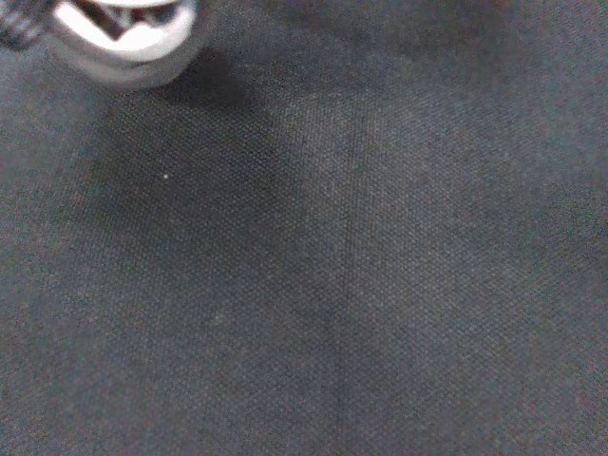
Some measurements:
Query: Distance, the point at (459, 292) to the point at (297, 122)? Measure in centimetres. Format: JSON
Result: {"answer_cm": 4.8}
Query: Distance, the point at (351, 332) to the point at (253, 276)? Measure in centimetres. Format: JSON
Result: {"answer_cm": 2.1}
Query: Distance, the point at (281, 130) to the point at (534, 118)? Measure in centimetres. Format: JSON
Result: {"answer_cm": 5.5}
Query: What is the distance between the camera and the point at (253, 276)? Measure in centimetres. Format: JSON
Result: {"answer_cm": 10.8}
Query: What is the distance between the camera and the point at (459, 292)? Measure in centimetres. Format: JSON
Result: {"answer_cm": 11.0}
